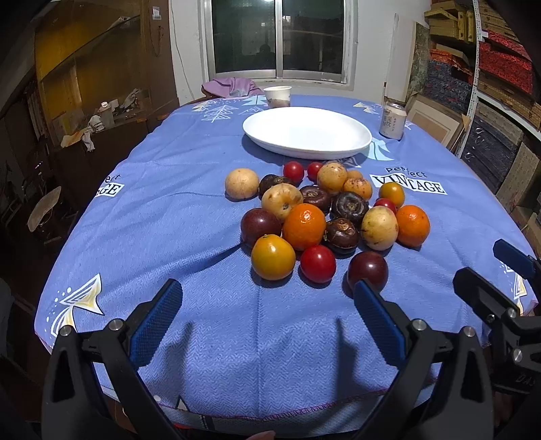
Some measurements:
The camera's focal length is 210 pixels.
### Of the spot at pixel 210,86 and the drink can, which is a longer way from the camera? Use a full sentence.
Of the spot at pixel 210,86 and the drink can, the more remote from the camera is the spot at pixel 210,86.

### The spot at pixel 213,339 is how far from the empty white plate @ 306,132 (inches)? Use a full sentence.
The estimated distance from the spot at pixel 213,339 to the empty white plate @ 306,132 is 16.3in.

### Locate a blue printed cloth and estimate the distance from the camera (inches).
189,202, 10.2in

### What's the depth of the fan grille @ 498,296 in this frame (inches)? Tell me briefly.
I don't see any fan grille in this image.

